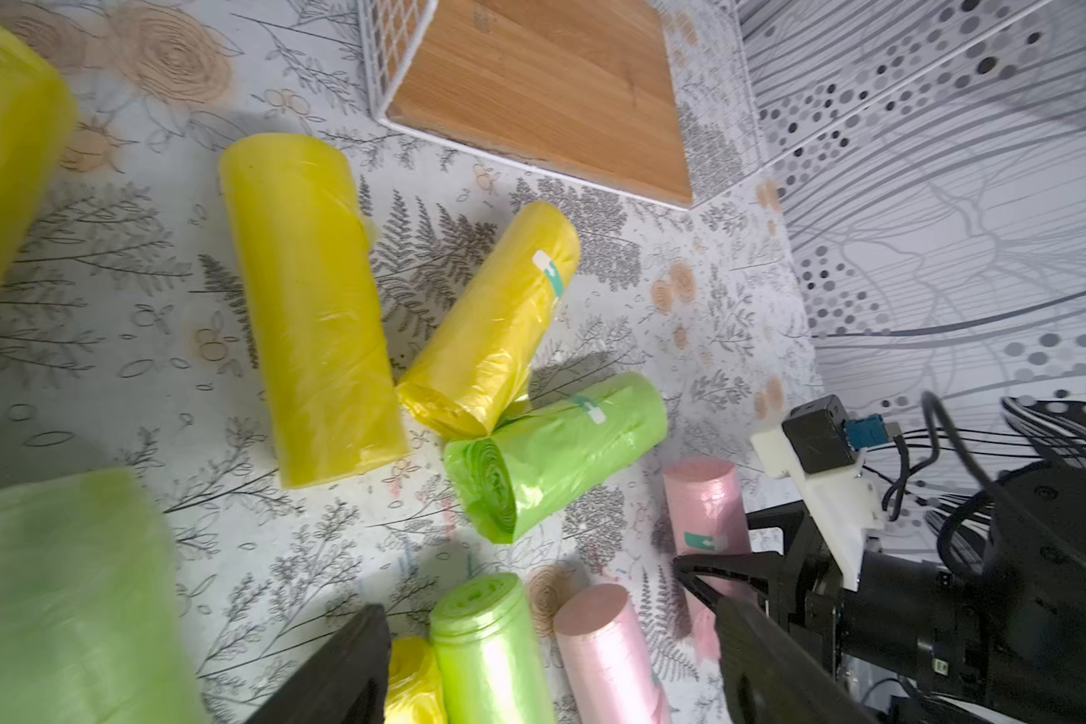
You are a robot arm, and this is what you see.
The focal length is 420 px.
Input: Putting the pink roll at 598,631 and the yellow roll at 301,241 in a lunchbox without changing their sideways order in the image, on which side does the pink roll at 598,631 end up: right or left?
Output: right
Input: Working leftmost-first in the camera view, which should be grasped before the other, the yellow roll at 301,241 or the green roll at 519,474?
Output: the yellow roll
